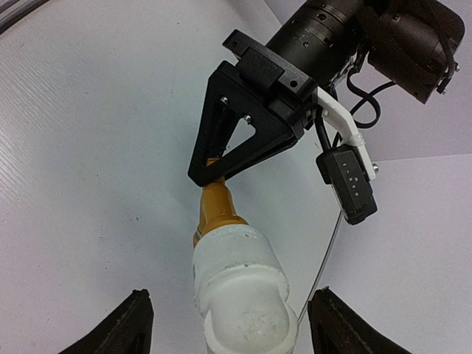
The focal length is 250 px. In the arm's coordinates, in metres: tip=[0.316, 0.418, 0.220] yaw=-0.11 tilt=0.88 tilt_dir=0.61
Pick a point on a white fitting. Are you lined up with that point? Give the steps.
White fitting: pixel (241, 283)
Where the gripper would land if it went straight down: (236, 304)
Offset right in the picture ≈ -0.004 m
Offset up in the picture ≈ 0.013 m
Picture right, in the arm's axes = (cos(yaw), sin(yaw)) = (cos(-0.11), sin(-0.11)) = (0.994, -0.110)
Picture up, in the arm's axes = (-sin(yaw), cos(yaw)) = (0.110, 0.994)
Move = offset right × picture right + offset up × picture up = -0.004 × (0.994, -0.110) + 0.013 × (0.110, 0.994) = (-0.003, 0.013) m
Goal = tip + move = (0.316, 0.418) + (-0.003, 0.013) = (0.313, 0.431) m
Length of the move = √((-0.003)² + 0.013²) = 0.013 m
Lined up (within 0.02 m)? 0.013 < 0.02, so yes
